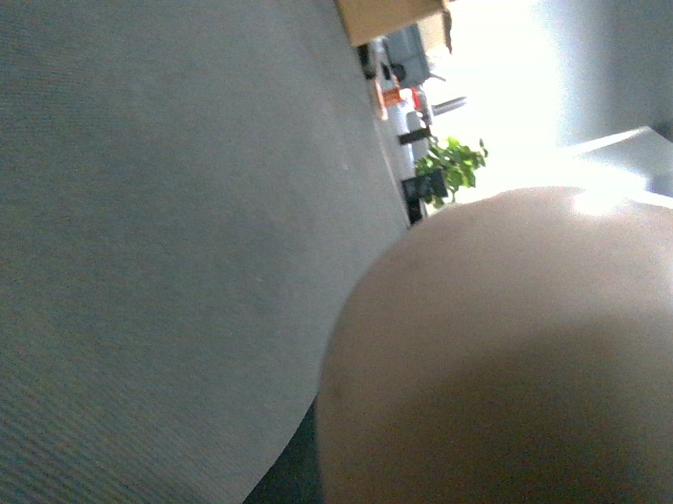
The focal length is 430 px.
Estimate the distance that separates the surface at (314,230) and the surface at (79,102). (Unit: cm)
I'd say 28.9 centimetres.
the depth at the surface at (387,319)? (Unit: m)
Close to 0.072 metres.
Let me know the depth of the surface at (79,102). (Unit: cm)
Somewhere near 18.9 centimetres.
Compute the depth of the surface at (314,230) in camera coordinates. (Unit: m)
That's 0.462 metres.
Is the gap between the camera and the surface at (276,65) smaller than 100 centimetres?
yes
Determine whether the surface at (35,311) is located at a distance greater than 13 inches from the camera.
no
